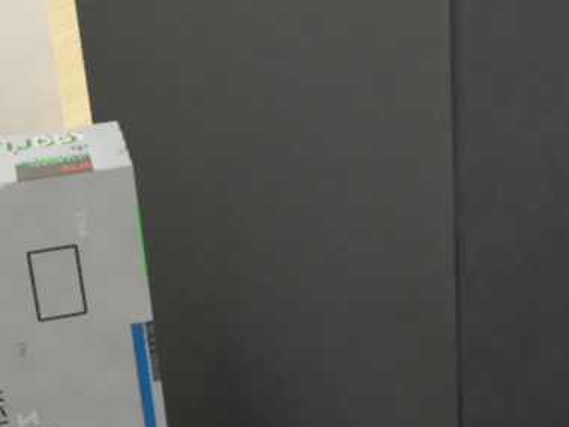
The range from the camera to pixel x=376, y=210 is 26.1in.
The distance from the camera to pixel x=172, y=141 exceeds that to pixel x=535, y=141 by 6.4in.
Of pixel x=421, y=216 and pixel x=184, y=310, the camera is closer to pixel x=421, y=216.
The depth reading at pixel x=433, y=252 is 25.1in.
